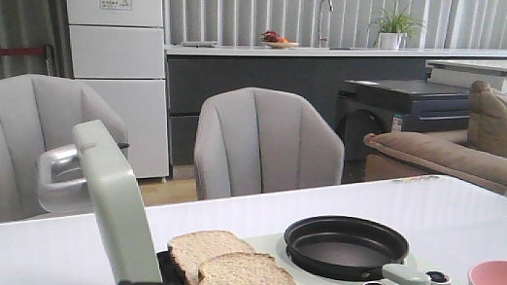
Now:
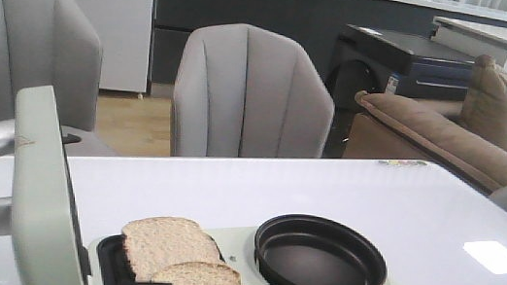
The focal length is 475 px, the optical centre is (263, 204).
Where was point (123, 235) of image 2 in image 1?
[170, 248]
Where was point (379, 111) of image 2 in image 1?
[388, 148]
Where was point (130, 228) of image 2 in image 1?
[174, 241]
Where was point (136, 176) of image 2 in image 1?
[172, 216]
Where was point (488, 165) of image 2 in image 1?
[502, 176]
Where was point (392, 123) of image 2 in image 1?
[403, 156]
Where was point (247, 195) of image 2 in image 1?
[273, 218]
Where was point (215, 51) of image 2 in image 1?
[226, 113]
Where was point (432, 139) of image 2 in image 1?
[444, 163]
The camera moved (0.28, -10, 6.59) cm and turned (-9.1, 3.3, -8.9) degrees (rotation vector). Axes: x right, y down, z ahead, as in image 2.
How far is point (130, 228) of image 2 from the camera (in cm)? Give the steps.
Match in image 1: (174, 241)
Lens distortion: small
Corrected for the turn = (174, 241) rotated by (9.1, -3.3, 8.9) degrees = (146, 149)
Parallax in y = 149 - 228 = -79 px
Pixels from centre = 149 - 204 = -55 px
Depth = (focal length * move down - pixels from centre * move ahead) / parallax = (475 * (-10) - (-55) * 6.59) / (-79) = (-4750 - (-362.45)) / (-79) = -4387.55 / (-79) = 55.5 cm
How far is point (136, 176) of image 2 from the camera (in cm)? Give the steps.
Match in image 1: (172, 216)
Lens distortion: small
Corrected for the turn = (172, 216) rotated by (9.1, -3.3, 8.9) degrees = (147, 123)
Parallax in y = 123 - 176 = -53 px
Pixels from centre = 123 - 204 = -81 px
Depth = (focal length * move down - pixels from centre * move ahead) / parallax = (475 * (-10) - (-81) * 6.59) / (-53) = (-4750 - (-533.79)) / (-53) = -4216.21 / (-53) = 79.6 cm
